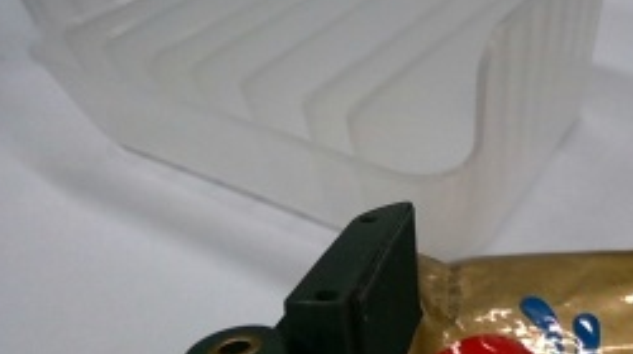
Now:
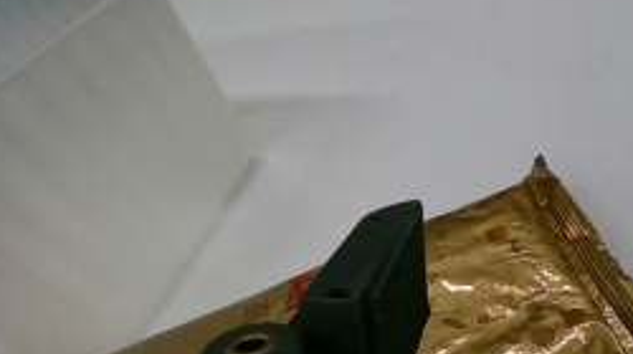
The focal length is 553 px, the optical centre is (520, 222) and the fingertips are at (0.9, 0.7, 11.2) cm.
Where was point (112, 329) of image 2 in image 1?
[478, 233]
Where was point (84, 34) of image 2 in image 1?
out of view
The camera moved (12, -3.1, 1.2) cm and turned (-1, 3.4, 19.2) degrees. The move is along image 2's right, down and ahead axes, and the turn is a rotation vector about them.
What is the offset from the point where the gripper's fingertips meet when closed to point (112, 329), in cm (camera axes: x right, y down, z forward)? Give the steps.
Match in image 1: (478, 233)
Lens distortion: small
Without the rotation = (478, 233) rotated by (1, -3.4, -19.2) degrees = (450, 242)
Parallax in x = 450 − 112 = 338 px
Pixels from centre = 450 − 520 = -70 px
Depth = (focal length × move right − pixels from centre × move ahead) / parallax = (553 × 12 − (-70) × 1.2) / 338 = (6636 − (-84)) / 338 = 6720 / 338 = 19.9 cm
Right of the camera ≈ -14.9 cm
Down from the camera ≈ 3.9 cm
Offset = (right, down, depth) − fingertips = (-14.9, 3.9, 19.9) − (0.9, 0.7, 11.2) = (-15.8, 3.2, 8.7) cm
Between the fingers? no
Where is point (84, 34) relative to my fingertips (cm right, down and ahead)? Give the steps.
Match in image 1: out of view, so can't triangulate
Estimated depth ≈ 17.7 cm
Right of the camera ≈ -14.1 cm
Down from the camera ≈ -6.1 cm
Offset = (right, down, depth) − fingertips = (-14.1, -6.1, 17.7) − (0.9, 0.7, 11.2) = (-15.0, -6.8, 6.5) cm
Between the fingers? no
